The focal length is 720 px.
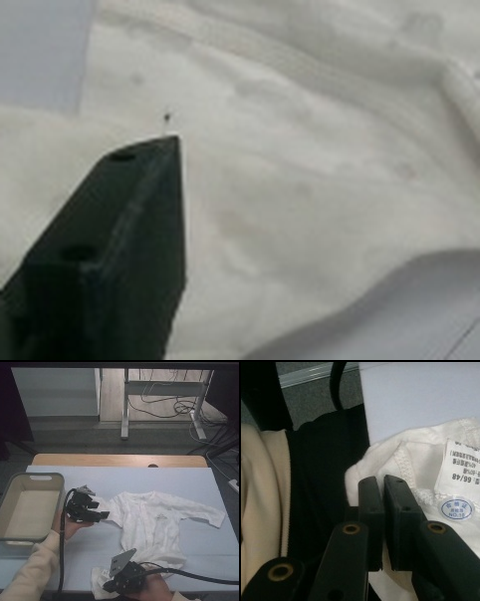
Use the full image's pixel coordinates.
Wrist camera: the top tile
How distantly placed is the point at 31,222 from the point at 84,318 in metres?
0.11

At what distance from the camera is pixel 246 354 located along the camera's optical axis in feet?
0.55

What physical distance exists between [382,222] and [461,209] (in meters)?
0.02

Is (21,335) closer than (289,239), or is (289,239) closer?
(21,335)

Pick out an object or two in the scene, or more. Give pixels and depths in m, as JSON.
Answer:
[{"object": "garment", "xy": [422, 47], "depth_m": 0.214}]

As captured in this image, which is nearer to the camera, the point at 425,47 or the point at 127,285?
the point at 127,285

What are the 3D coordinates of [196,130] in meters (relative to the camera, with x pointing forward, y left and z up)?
(0.195, 0.011, 0.013)

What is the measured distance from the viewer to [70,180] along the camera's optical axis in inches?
7.27

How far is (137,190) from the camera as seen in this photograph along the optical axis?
95 millimetres

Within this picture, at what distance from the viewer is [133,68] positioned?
0.20m

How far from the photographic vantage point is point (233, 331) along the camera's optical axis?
0.17 meters

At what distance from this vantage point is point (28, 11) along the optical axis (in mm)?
209

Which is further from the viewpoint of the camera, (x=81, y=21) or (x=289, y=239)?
(x=81, y=21)

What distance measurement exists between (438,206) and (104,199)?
120 mm

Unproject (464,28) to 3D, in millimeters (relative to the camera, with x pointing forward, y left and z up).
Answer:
(221, -70, 47)

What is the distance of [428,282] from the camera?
0.589ft

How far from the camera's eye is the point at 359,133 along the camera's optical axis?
0.20 m
